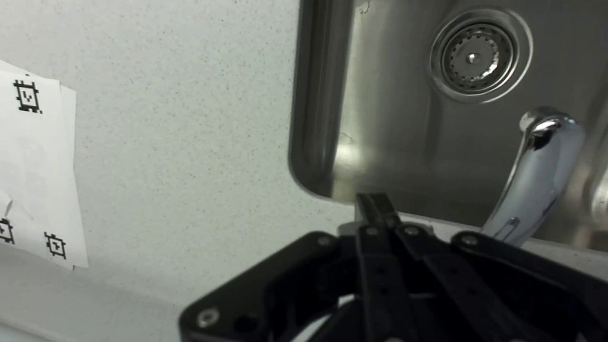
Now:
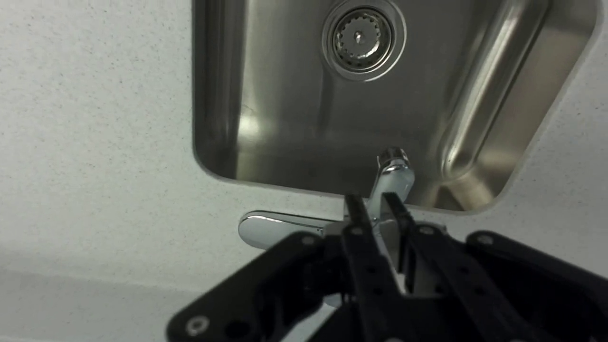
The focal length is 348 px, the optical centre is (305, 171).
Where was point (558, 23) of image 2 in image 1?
out of view
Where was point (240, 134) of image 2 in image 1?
[337, 162]
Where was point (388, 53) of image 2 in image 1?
[510, 71]
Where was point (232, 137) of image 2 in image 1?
[329, 164]
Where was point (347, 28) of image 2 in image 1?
[458, 49]
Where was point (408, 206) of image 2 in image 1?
[551, 244]
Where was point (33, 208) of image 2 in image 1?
[138, 219]
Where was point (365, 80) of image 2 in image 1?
[481, 101]
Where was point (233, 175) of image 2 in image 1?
[328, 195]
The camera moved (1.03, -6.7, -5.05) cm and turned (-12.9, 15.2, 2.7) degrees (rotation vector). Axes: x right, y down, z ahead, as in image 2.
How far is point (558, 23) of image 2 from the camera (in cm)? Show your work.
In image 1: out of view, so can't triangulate
Estimated depth ≈ 39.4 cm
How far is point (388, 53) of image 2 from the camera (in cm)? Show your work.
In image 1: (510, 71)
Lens distortion: small
Without the rotation = (510, 71) rotated by (12.9, -15.2, -2.7) degrees = (406, -12)
Disparity in y = -12 − 53 = -65 px
Pixels from centre = -12 − 171 = -183 px
Depth = (focal length × move down − pixels from centre × move ahead) ÷ disparity = (348 × (-6.7) − (-183) × (-5.05)) ÷ (-65) = (-2331.6 − 924.15) ÷ (-65) = -3255.75 ÷ (-65) = 50.1 cm
